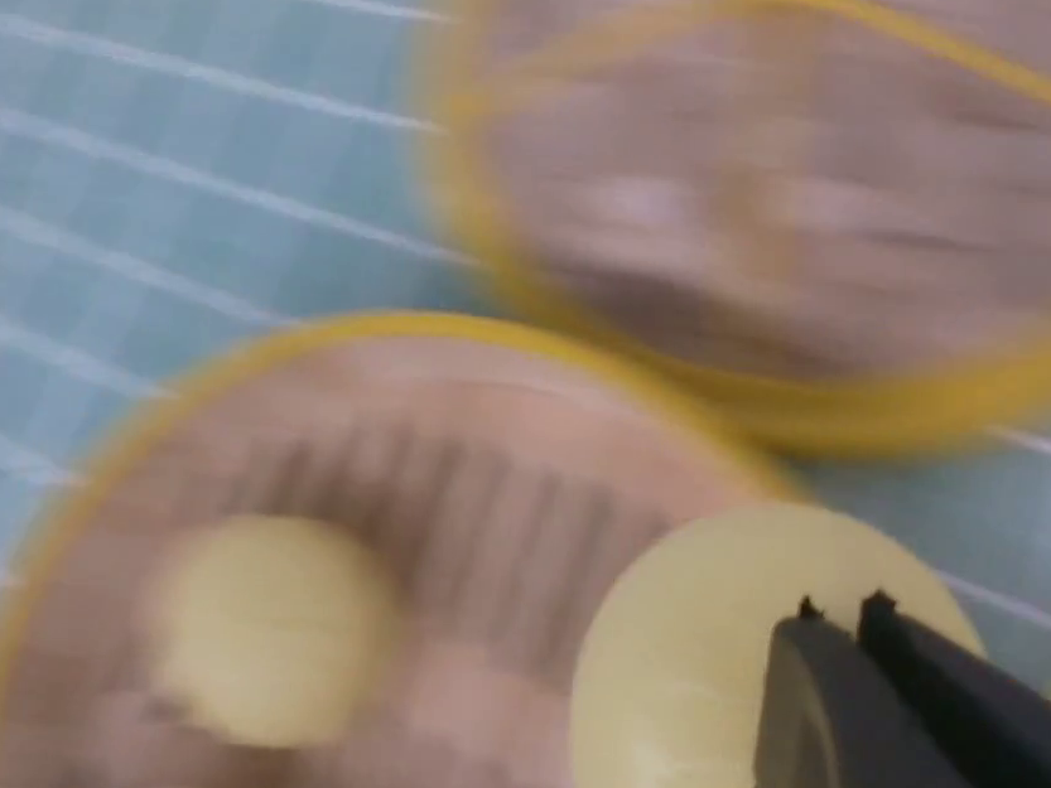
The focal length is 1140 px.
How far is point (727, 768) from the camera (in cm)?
11.3
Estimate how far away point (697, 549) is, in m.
0.124
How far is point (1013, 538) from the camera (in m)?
0.262
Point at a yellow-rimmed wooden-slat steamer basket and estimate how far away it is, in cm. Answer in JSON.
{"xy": [800, 163], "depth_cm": 28.7}
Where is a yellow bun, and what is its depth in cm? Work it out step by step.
Position in the image: (278, 623)
Opposite edges: (159, 620), (394, 644)
Size in the image = √((394 - 159)² + (644 - 620)²) = 236 px
True size ≈ 5.7 cm
Distance = focal length × true size / size in the image = 1140 × 5.7 / 236 = 27.5 cm
